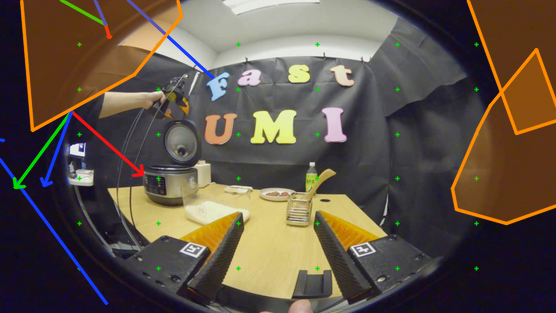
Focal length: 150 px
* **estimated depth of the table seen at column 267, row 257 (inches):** 9.2
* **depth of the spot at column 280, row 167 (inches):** 40.2
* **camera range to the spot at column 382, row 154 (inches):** 34.1
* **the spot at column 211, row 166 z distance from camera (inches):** 42.9
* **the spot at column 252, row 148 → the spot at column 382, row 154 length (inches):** 39.3
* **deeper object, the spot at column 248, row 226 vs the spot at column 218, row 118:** spot at column 218, row 118
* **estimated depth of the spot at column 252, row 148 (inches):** 42.1
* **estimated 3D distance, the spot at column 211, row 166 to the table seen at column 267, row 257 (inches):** 40.1
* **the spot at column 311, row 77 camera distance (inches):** 41.2
